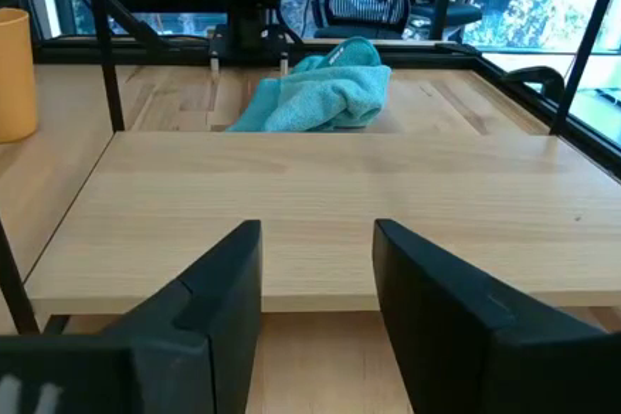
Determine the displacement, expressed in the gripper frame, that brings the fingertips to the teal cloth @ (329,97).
1.6in right, 2.1in down, 14.9in forward.
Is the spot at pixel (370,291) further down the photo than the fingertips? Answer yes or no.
Yes.
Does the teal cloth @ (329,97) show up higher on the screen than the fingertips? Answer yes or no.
Yes.
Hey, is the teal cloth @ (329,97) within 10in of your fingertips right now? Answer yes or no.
No.
